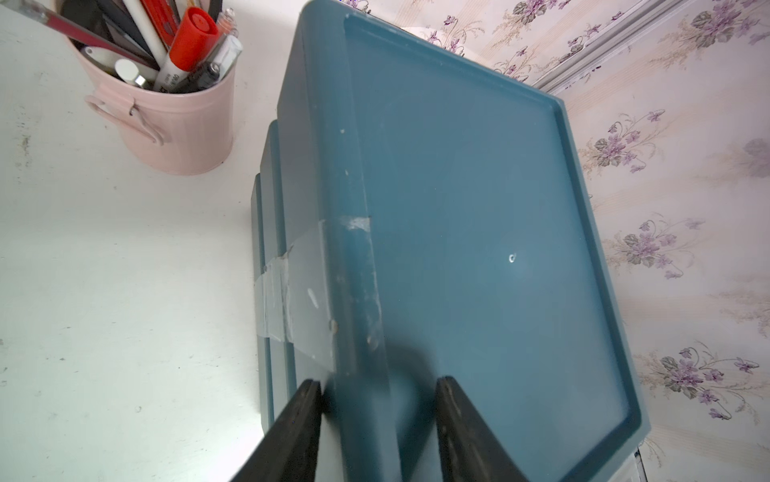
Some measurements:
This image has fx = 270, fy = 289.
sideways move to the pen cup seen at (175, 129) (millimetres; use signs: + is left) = 152
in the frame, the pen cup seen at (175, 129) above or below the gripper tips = above
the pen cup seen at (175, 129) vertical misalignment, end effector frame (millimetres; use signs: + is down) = -65
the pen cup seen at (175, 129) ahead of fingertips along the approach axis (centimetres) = 15.0
